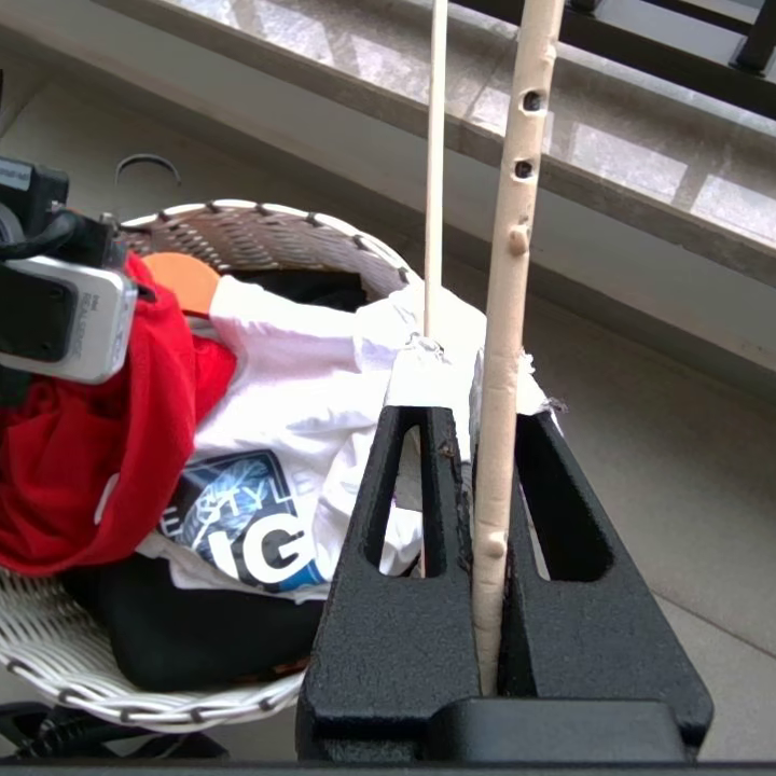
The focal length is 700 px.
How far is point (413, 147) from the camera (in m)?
0.641
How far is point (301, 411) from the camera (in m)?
0.434
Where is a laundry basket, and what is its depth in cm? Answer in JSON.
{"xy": [25, 621], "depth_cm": 47.1}
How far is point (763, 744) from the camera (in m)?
0.657
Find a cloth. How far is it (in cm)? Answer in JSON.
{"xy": [197, 639], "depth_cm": 43.3}
